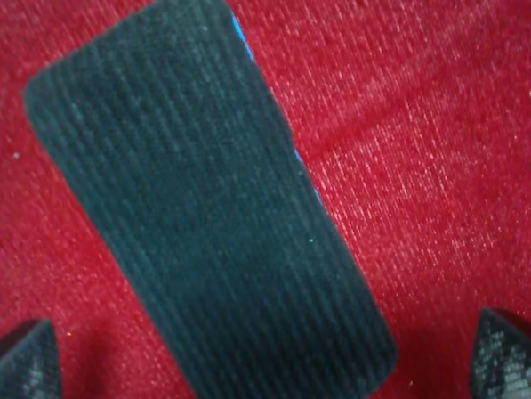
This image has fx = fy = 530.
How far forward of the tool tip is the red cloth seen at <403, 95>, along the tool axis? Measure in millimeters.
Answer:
Approximately 49 mm.
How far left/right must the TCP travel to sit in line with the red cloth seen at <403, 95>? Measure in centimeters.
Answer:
Looks like 3.9 cm to the right.
